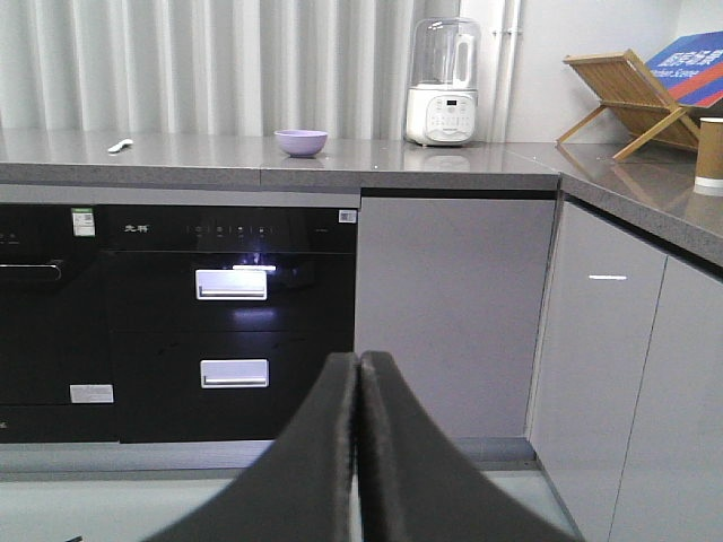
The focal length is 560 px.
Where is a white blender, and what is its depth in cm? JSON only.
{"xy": [443, 76], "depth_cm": 172.9}
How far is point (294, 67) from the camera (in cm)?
179.5
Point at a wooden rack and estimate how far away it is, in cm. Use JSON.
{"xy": [621, 79], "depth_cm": 154.7}
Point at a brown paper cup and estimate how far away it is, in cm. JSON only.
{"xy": [706, 153], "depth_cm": 115.0}
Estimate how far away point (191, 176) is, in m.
1.246
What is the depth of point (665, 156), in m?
1.589
